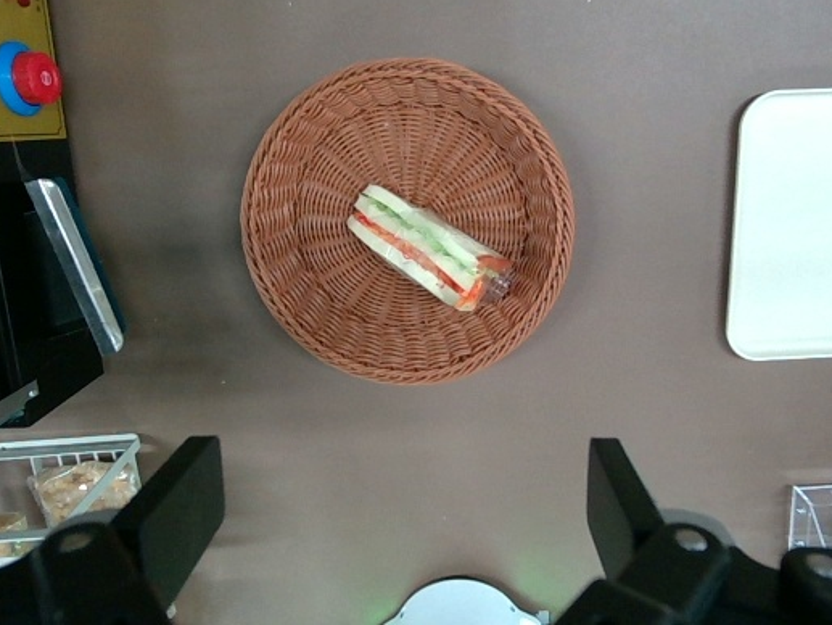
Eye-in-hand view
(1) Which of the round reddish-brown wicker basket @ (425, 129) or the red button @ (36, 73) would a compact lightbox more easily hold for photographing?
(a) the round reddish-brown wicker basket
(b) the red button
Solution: (b)
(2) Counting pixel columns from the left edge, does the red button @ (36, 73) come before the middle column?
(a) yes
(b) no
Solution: (a)
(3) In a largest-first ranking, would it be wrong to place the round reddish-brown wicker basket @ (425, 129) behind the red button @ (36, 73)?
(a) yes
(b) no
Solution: (a)
